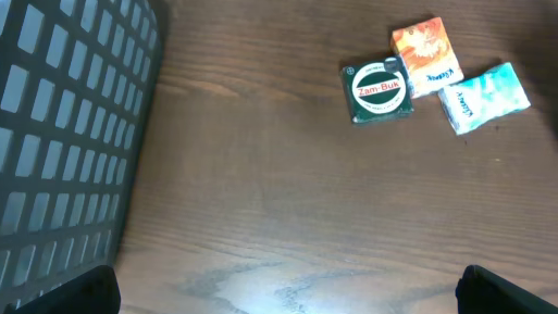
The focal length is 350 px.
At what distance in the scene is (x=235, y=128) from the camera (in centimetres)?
40.3

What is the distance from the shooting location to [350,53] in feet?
1.324

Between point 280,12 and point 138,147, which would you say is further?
point 280,12

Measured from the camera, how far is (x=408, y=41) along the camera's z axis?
37.4 centimetres

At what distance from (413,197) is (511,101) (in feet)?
0.447

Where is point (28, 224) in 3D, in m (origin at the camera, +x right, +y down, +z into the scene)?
(-0.159, 0.043, 0.225)

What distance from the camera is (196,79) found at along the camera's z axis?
41.5 centimetres

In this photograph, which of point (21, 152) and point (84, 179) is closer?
point (21, 152)

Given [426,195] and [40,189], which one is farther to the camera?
[426,195]

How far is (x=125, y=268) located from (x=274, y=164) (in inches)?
7.97

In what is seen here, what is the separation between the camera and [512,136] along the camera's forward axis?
37.6cm

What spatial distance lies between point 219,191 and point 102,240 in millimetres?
124

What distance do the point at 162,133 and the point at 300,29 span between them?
0.200m

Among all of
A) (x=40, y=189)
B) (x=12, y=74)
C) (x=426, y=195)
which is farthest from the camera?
(x=426, y=195)

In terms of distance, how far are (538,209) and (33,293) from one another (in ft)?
1.517

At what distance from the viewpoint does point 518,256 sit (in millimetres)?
360

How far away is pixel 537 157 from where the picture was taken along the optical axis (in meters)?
0.371

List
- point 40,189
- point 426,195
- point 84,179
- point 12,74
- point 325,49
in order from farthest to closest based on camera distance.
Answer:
point 325,49 → point 426,195 → point 84,179 → point 40,189 → point 12,74

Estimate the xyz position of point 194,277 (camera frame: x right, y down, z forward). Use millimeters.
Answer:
(-92, 132, 385)

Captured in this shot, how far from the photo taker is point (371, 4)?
410 millimetres

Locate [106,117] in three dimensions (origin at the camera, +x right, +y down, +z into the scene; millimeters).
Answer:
(-147, -33, 302)

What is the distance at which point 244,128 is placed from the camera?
0.402 meters

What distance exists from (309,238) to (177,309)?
16.3cm
